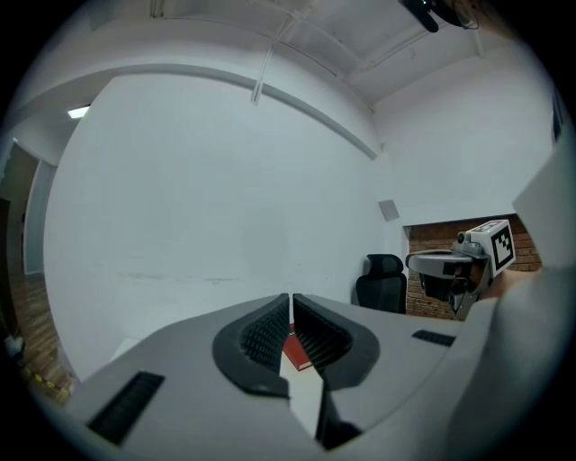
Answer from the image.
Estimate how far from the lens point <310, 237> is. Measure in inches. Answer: 27.4 inches
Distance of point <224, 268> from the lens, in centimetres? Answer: 49.3 centimetres
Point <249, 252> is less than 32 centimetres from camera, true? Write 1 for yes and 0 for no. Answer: 0
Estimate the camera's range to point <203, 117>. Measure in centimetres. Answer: 46.2 centimetres
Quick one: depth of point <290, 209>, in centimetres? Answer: 64.7 centimetres
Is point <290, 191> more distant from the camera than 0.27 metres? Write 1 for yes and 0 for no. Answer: 1
